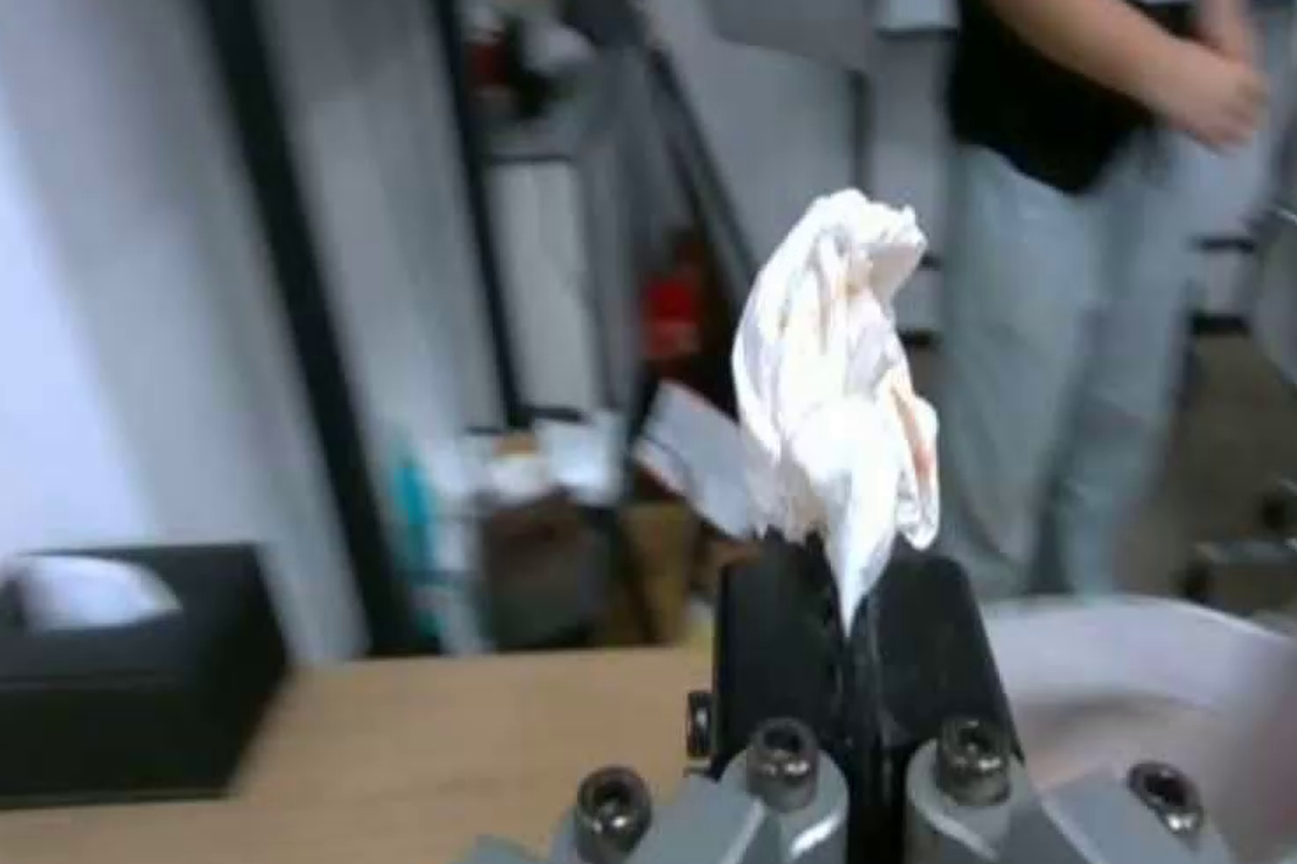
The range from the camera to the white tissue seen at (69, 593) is 60.9 cm.
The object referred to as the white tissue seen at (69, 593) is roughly 10.5 cm long.
